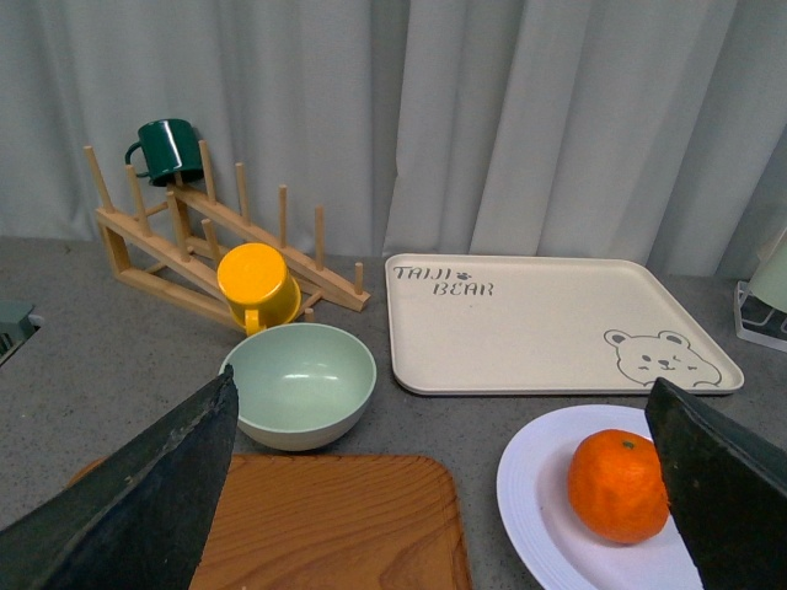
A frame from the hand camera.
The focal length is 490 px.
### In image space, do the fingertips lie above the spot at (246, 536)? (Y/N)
Y.

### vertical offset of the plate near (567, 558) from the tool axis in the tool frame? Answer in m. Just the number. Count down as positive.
0.262

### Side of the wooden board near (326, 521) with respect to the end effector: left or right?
left

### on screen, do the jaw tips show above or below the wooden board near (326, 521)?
Above.

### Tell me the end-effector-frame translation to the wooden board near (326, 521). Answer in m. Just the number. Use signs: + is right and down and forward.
[-0.060, 0.258, 0.156]

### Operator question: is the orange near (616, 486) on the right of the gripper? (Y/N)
Y.

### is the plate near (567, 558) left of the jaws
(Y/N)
N.

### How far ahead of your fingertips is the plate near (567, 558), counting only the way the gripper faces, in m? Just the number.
0.129

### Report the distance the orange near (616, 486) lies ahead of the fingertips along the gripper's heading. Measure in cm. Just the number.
15.6

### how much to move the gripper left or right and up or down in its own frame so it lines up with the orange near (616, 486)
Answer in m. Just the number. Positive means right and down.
[0.149, 0.219]

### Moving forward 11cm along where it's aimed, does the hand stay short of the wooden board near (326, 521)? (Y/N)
Y.

